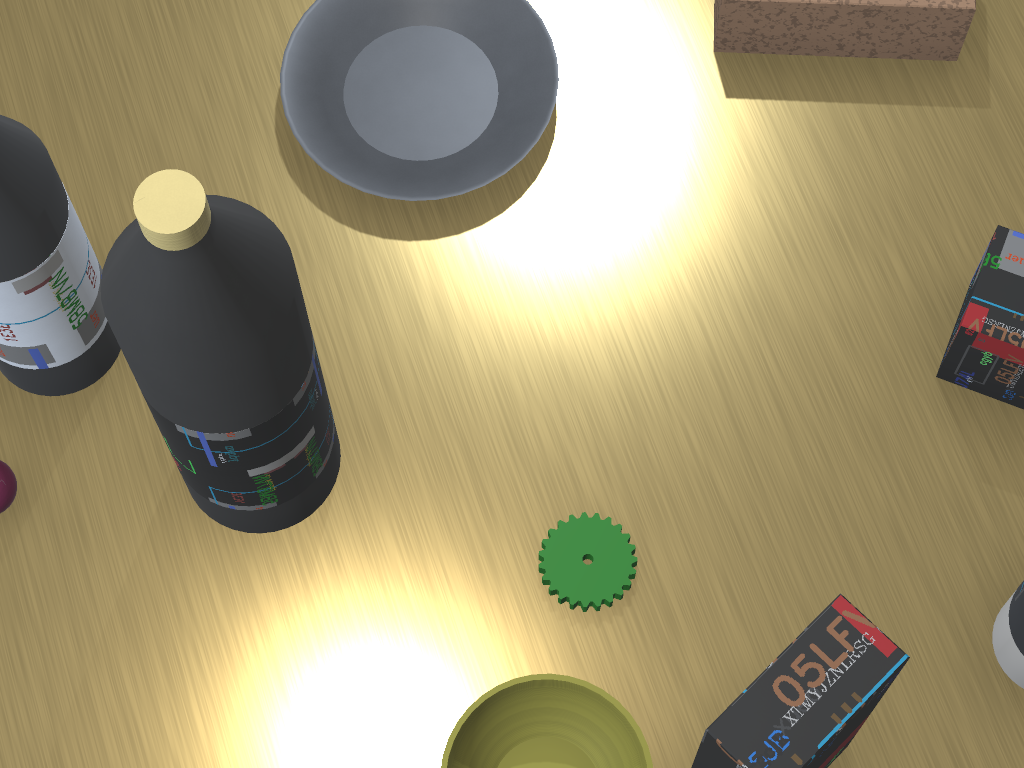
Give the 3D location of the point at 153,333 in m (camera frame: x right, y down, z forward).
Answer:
(-0.157, -0.022, 0.879)

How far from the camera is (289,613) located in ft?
3.566

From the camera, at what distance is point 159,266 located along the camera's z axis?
0.853 meters

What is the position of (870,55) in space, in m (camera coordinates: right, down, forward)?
(0.216, -0.198, 1.211)

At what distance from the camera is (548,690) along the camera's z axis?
3.420 feet

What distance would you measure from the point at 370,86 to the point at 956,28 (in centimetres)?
34.7

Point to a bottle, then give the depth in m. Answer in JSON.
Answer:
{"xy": [223, 353], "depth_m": 0.885}

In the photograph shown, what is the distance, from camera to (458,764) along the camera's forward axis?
103.2cm

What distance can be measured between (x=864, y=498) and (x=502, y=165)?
11.07 inches

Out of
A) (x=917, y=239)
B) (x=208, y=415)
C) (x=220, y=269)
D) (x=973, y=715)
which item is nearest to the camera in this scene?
(x=220, y=269)

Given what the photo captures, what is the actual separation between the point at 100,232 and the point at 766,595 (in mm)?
437

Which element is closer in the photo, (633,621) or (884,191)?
(633,621)

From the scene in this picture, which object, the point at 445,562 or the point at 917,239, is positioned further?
the point at 917,239

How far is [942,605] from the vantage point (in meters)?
1.086

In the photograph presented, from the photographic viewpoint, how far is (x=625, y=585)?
1082 millimetres

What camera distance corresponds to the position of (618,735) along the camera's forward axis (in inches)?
40.90

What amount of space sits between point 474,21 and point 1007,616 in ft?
1.549

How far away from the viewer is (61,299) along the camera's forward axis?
1.041m
